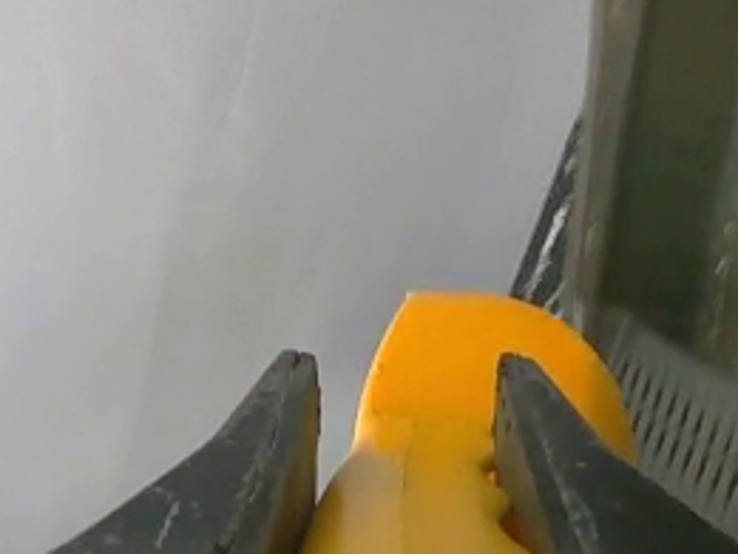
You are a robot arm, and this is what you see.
Distance from camera: which is greater, the spot at pixel (648, 402) or the spot at pixel (100, 441)? The spot at pixel (100, 441).
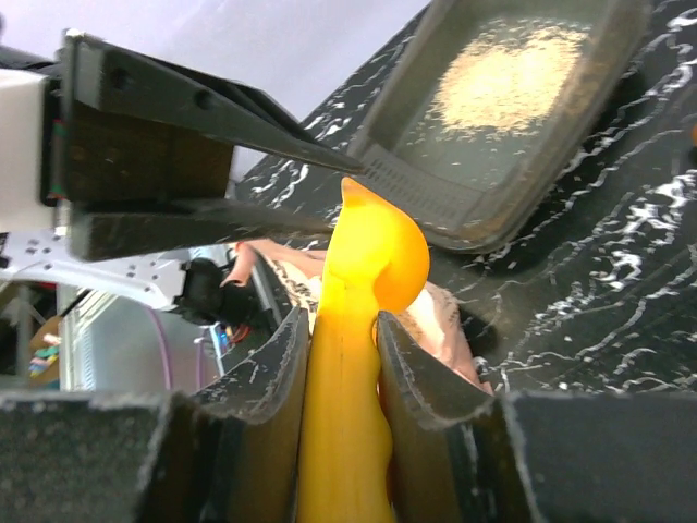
Distance from camera: which is greater, the spot at pixel (597, 304) or the spot at pixel (242, 167)? The spot at pixel (242, 167).
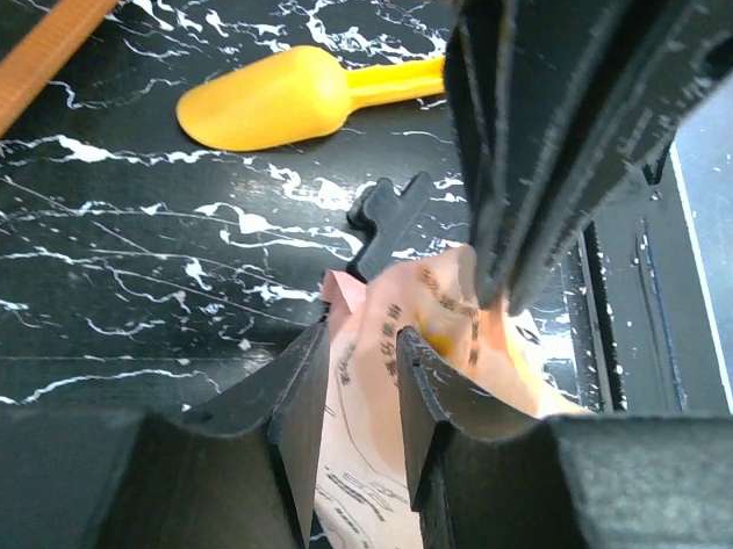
Distance from camera: which is greater, the spot at pixel (430, 433) or the spot at pixel (487, 196)? The spot at pixel (487, 196).
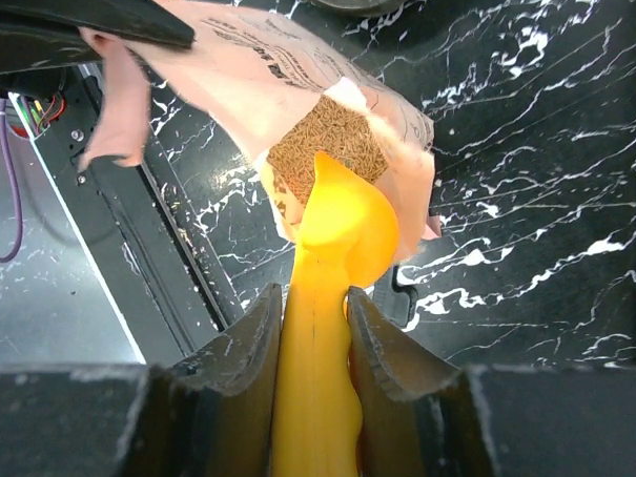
Distance from camera: which is greater, the spot at pixel (119, 473) or the spot at pixel (525, 267)? The spot at pixel (525, 267).
